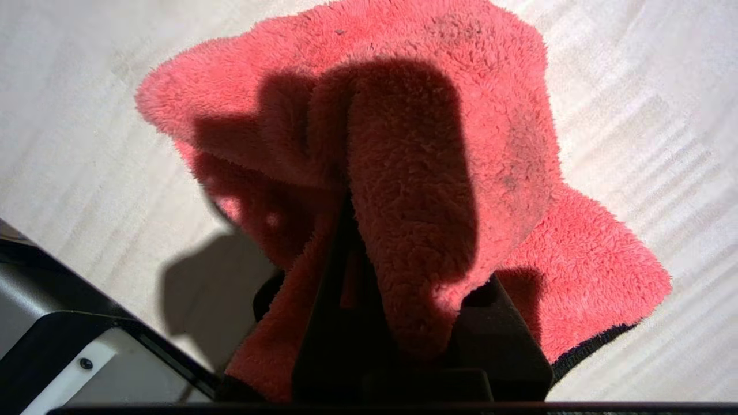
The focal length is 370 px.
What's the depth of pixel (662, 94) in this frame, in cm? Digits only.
14.1
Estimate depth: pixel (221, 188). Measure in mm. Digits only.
126
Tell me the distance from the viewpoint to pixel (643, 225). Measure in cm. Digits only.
14.9
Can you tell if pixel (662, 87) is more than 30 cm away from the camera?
no
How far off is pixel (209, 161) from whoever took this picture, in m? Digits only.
0.123
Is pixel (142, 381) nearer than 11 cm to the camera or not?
no
